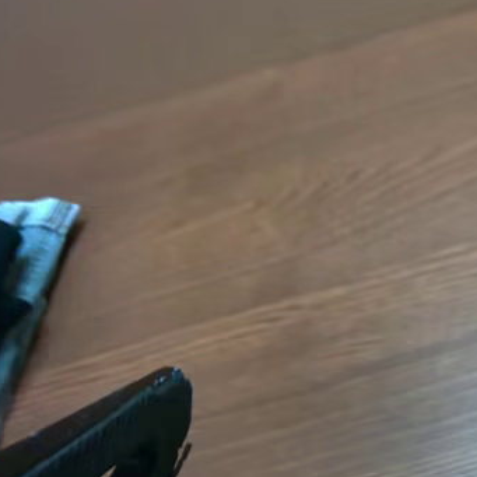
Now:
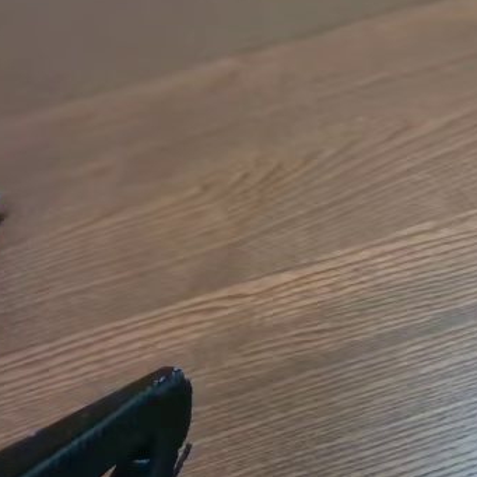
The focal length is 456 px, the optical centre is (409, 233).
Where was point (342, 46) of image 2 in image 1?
[377, 60]
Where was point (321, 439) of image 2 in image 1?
[373, 435]
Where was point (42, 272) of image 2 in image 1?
[124, 277]
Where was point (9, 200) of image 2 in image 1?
[87, 209]
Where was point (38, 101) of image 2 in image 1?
[99, 109]
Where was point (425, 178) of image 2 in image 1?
[458, 201]
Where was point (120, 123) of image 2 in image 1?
[176, 134]
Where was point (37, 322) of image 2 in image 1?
[126, 323]
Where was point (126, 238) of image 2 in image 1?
[194, 249]
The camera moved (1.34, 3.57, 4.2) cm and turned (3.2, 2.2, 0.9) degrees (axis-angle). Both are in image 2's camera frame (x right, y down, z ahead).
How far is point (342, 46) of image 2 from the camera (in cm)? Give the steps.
Same point in image 1: (377, 60)
Lens distortion: small
Corrected for the turn = (377, 60) rotated by (-3.2, -2.2, -0.9) degrees = (358, 89)
Disparity in y = 89 − 46 = 43 px
Pixels from centre = 89 − 233 = -144 px
Depth = (focal length × move down − pixels from centre × move ahead) / disparity = (456 × 3.57 − (-144) × 4.2) / 43 = (1627.92 − (-604.8)) / 43 = 2232.72 / 43 = 51.9 cm
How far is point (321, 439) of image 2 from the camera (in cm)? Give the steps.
Same point in image 1: (373, 435)
Lens distortion: small
Corrected for the turn = (373, 435) rotated by (-3.2, -2.2, -0.9) degrees = (358, 468)
Disparity in x = 358 − 321 = 37 px
Pixels from centre = 358 − 409 = -51 px
Depth = (focal length × move right − pixels from centre × move ahead) / disparity = (456 × 1.34 − (-51) × 4.2) / 37 = (611.04 − (-214.2)) / 37 = 825.24 / 37 = 22.3 cm
